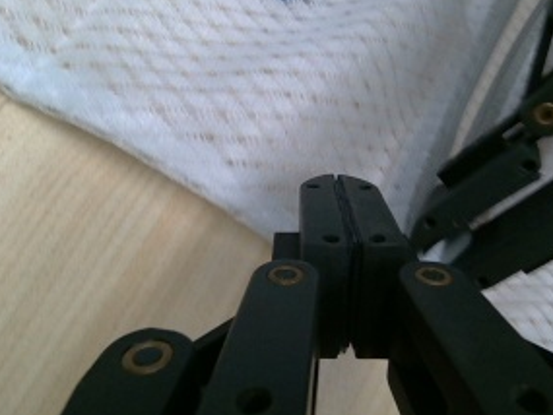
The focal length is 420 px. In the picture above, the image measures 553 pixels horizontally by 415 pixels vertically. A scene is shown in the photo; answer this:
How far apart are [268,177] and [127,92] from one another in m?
0.042

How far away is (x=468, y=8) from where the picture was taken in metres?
0.142

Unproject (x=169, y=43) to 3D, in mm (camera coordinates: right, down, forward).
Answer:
(-28, -44, 114)

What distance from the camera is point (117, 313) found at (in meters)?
0.103

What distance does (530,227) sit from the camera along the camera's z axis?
10.0cm

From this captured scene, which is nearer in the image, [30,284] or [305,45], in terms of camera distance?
[30,284]

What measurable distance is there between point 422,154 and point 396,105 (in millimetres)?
17

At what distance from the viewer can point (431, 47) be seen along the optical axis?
5.29 inches

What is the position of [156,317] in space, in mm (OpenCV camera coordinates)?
(-29, 27, 105)

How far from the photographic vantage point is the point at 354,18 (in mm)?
129

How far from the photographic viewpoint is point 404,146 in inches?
5.09

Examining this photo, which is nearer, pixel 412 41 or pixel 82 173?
pixel 82 173

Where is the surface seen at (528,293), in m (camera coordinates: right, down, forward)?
(0.084, 0.029, 0.133)

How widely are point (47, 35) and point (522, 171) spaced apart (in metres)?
0.120

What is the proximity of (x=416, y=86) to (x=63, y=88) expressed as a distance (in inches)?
3.96

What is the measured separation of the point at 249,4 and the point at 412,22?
5.2cm

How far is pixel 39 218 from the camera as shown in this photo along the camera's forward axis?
0.335 feet

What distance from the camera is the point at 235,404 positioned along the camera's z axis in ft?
0.144

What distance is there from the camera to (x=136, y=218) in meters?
0.108

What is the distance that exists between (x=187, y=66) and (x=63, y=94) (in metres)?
0.031
